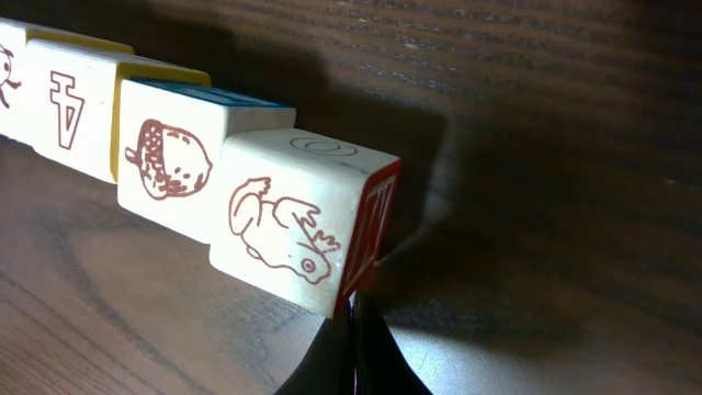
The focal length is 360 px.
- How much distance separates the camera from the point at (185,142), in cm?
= 7.5
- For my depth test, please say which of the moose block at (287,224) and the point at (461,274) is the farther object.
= point at (461,274)
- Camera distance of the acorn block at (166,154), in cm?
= 7.8
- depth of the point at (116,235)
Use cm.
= 13.7
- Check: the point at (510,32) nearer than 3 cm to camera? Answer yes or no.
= No.
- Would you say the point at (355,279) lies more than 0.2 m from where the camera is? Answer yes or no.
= No.
